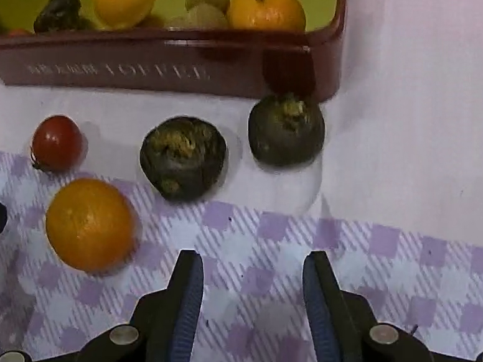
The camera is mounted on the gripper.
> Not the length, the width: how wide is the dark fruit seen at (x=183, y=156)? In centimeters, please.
3.7cm.
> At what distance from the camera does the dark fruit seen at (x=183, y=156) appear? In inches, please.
6.3in.
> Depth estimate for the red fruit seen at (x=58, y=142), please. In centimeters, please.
17.8cm.
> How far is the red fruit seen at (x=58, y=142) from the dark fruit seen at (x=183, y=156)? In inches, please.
2.8in.
